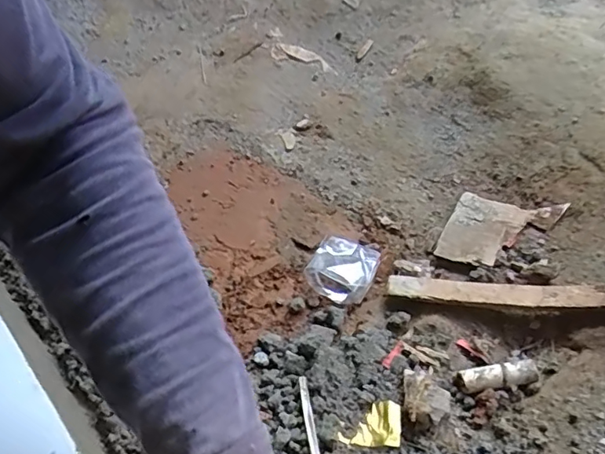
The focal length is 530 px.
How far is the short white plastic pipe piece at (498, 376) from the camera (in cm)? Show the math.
Edges: (457, 384), (538, 370)
Physical size ≈ 7.0 cm
Size in pixels = √((538 - 457)² + (384 - 370)²) = 82 px
Depth = focal length · physical size / size in pixels = 530 · 7.0 / 82 = 45.2 cm
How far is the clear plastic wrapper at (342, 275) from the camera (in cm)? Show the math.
Edges: (312, 255), (371, 285)
Physical size ≈ 6.8 cm
Size in pixels = √((371 - 312)² + (285 - 255)²) = 66 px
Depth = focal length · physical size / size in pixels = 530 · 6.8 / 66 = 54.6 cm
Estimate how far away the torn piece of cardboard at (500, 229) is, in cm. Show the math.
Edges: (433, 254), (569, 204)
Physical size ≈ 14.8 cm
Size in pixels = √((569 - 433)² + (254 - 204)²) = 145 px
Depth = focal length · physical size / size in pixels = 530 · 14.8 / 145 = 54.1 cm
